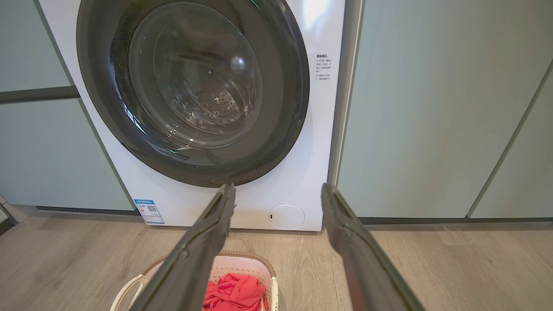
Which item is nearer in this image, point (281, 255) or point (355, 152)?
point (355, 152)

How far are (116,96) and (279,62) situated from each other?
14.98 inches

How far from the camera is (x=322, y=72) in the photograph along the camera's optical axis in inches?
17.27

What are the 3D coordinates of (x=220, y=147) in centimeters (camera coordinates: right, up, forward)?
(-13.5, 1.5, 53.1)

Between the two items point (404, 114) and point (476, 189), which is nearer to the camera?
point (404, 114)

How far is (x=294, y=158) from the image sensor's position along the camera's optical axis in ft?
1.777

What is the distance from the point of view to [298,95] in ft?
1.389

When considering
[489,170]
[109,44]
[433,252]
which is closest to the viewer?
[109,44]

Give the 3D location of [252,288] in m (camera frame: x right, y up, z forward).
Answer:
(-0.047, -0.295, 0.461)

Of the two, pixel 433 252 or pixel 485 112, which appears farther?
pixel 433 252

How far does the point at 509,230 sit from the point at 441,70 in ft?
2.162

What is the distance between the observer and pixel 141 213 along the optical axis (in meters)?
0.699

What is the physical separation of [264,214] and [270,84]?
0.392 meters

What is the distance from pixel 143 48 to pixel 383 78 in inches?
20.41

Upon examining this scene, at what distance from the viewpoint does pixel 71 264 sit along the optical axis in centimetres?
63.7

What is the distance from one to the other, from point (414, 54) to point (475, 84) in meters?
0.168

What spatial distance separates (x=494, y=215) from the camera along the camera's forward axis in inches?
24.82

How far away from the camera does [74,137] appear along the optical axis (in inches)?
22.58

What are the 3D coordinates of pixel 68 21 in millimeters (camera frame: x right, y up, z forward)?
(-424, 272, 412)

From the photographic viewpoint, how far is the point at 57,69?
0.473 m

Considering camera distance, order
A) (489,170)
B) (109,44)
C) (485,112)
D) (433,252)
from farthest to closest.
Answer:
(433,252)
(489,170)
(485,112)
(109,44)

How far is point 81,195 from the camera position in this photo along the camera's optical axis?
27.54 inches

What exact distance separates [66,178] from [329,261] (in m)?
0.864
